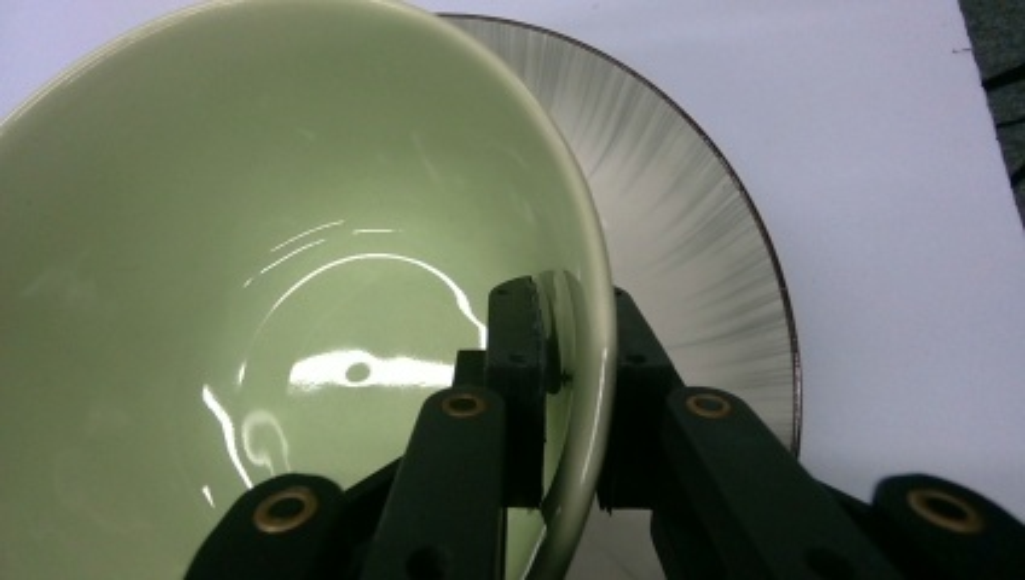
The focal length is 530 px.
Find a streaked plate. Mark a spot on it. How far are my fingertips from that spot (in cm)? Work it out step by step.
Where the fingertips would meet: pixel (553, 320), depth ≈ 11.2 cm
Streaked plate: pixel (707, 259), depth ≈ 11.3 cm
Ahead = object depth − fingertip depth = 11.3 − 11.2 = 0.1 cm
Right of the fingertips ≈ 3.3 cm
Down from the fingertips ≈ -1.3 cm
Straight-line distance = √(ahead² + right² + down²) = √(0.1² + 3.3² + (-1.3)²) = 3.5 cm
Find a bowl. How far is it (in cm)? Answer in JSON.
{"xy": [242, 300], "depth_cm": 12.1}
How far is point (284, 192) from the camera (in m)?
0.110
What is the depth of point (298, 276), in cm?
12.6
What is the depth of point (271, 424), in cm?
11.8
